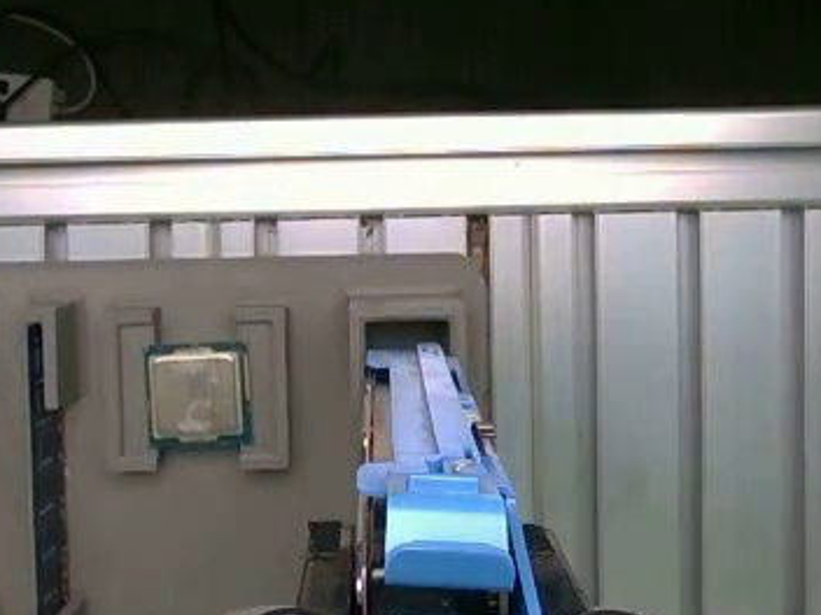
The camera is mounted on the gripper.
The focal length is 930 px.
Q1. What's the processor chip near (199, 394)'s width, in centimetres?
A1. 4 cm

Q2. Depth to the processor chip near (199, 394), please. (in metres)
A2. 0.33 m

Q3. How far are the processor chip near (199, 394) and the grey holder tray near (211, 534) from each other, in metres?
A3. 0.06 m

